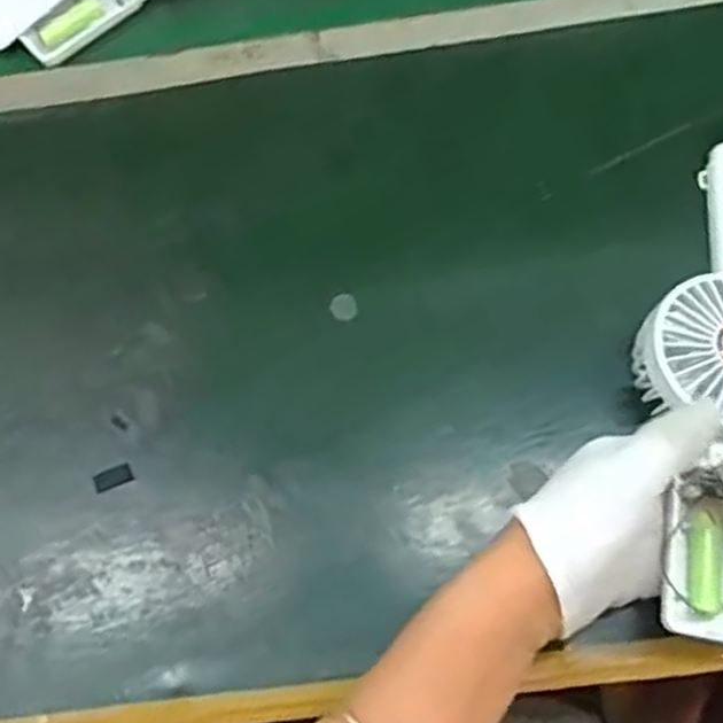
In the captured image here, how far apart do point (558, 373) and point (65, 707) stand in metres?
0.325

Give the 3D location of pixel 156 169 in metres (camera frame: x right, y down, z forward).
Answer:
(-0.127, -0.119, 0.527)

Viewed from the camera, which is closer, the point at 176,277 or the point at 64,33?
the point at 176,277

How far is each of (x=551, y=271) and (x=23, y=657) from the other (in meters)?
0.369

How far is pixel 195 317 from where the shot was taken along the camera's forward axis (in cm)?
51.0

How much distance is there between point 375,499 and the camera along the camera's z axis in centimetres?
46.3

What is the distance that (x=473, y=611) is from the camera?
376mm

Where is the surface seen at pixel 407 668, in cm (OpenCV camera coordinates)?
(2.1, 13.9, 37.4)

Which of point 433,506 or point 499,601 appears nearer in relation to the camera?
point 499,601

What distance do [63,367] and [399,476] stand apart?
0.697ft

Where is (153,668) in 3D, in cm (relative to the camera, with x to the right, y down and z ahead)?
(-11.1, 16.4, 44.3)

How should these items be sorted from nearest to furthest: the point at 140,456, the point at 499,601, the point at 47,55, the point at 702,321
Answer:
1. the point at 499,601
2. the point at 702,321
3. the point at 140,456
4. the point at 47,55

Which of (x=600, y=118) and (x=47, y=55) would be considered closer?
(x=600, y=118)

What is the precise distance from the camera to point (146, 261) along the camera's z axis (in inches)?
20.44

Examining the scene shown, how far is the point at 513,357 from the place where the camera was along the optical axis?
1.604ft

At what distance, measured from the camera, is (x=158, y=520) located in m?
0.470

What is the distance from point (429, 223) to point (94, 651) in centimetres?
31.4

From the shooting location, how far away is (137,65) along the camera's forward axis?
600 mm

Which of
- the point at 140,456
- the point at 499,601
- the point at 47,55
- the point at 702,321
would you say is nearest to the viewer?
the point at 499,601

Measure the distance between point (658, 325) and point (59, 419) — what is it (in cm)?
34.1

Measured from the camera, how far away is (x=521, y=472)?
46.4 cm

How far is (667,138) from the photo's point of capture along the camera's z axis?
0.515m

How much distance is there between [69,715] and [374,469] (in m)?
0.206
